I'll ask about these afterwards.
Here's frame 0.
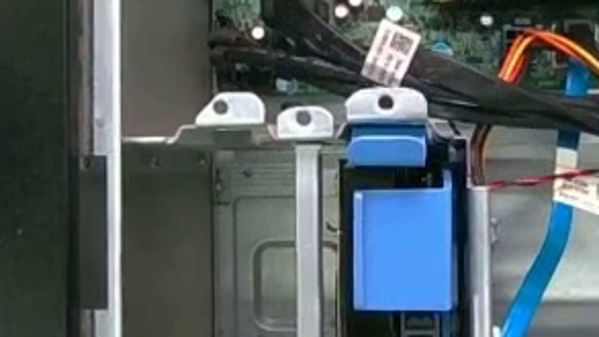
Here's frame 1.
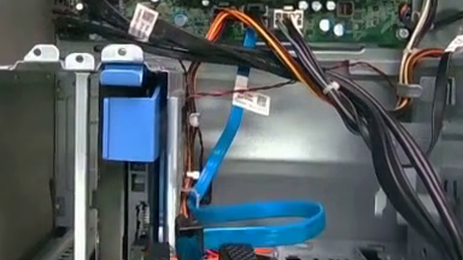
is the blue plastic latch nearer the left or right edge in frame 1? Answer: Left.
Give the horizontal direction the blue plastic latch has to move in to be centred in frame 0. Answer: Left.
